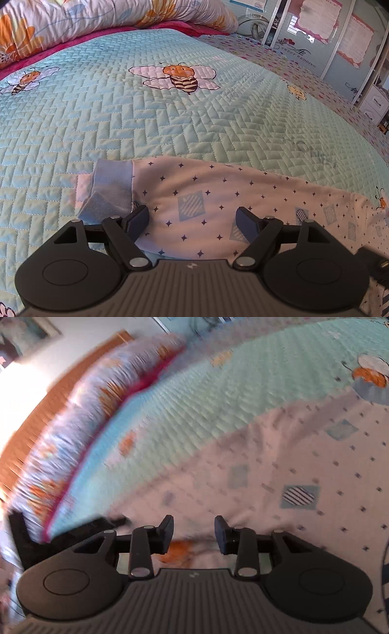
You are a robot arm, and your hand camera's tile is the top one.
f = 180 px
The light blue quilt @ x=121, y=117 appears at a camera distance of 21.6 centimetres.
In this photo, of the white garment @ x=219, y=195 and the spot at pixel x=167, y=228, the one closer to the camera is the spot at pixel x=167, y=228.
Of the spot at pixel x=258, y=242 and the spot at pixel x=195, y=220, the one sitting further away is the spot at pixel x=195, y=220.
